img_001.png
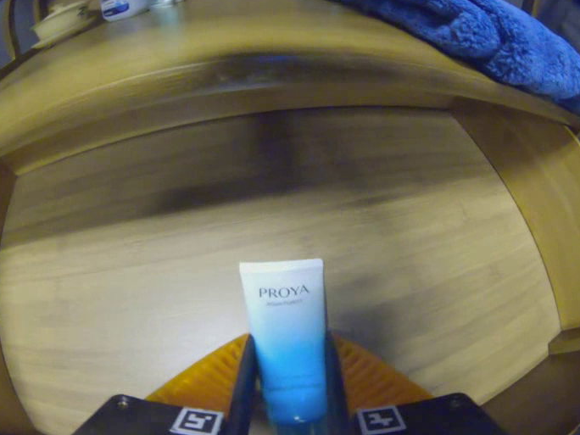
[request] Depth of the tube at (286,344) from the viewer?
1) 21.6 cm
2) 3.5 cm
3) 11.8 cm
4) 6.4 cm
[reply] 3
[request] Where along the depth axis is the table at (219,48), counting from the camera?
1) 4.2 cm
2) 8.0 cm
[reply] 2
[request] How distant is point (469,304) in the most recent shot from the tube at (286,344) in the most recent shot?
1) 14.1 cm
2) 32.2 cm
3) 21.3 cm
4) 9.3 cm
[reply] 1
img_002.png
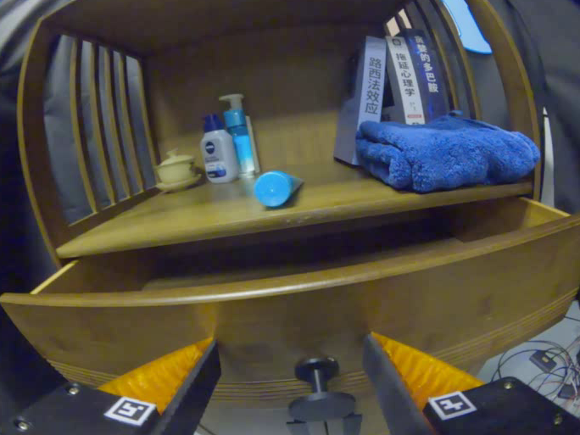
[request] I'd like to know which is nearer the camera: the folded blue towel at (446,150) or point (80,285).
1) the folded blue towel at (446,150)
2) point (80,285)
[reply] 1
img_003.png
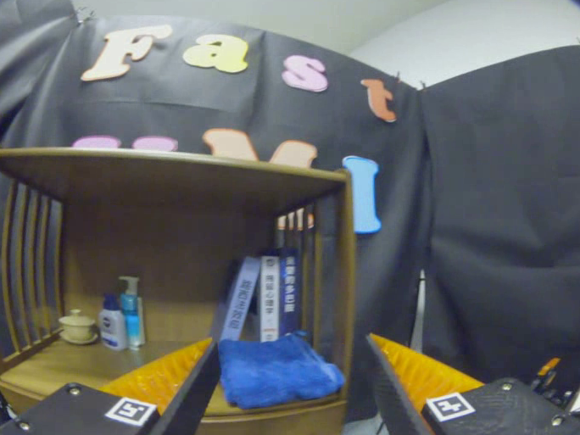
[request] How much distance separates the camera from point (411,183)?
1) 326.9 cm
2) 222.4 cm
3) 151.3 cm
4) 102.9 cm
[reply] 4
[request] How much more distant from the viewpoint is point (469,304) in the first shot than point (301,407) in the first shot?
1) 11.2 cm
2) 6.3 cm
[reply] 2
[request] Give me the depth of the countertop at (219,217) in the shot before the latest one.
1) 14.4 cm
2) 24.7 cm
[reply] 2
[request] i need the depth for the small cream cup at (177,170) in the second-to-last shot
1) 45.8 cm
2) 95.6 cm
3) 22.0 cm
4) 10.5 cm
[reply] 1
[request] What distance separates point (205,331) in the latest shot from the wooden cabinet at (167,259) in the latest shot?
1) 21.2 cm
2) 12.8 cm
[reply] 1
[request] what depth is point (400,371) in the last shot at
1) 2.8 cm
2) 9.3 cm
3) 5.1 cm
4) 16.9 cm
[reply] 2
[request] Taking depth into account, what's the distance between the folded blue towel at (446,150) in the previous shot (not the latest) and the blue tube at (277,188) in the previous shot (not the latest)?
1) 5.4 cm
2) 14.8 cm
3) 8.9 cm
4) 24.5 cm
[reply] 2
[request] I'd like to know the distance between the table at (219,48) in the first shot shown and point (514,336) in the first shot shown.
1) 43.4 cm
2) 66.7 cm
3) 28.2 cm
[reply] 3
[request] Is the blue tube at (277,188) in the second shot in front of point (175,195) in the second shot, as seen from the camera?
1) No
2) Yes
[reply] 2
